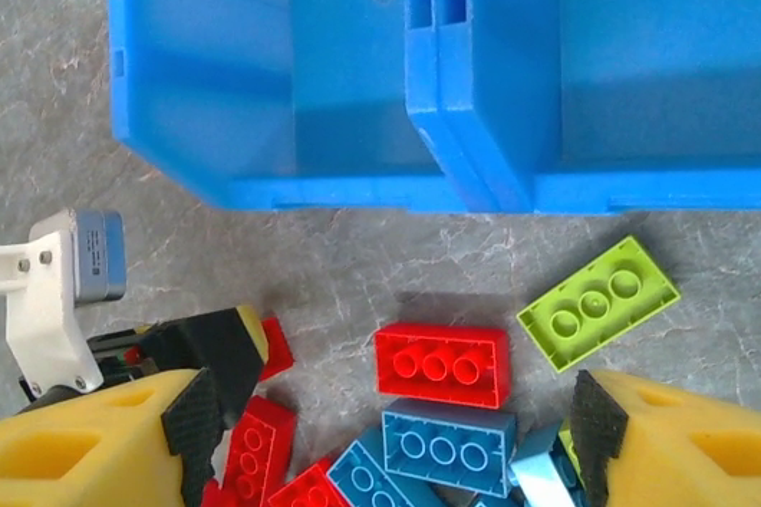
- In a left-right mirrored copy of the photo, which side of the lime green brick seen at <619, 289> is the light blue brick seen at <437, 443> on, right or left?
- Right
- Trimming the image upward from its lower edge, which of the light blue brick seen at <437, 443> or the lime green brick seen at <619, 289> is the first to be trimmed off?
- The light blue brick
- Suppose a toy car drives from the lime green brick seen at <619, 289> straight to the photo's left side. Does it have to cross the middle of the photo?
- Yes
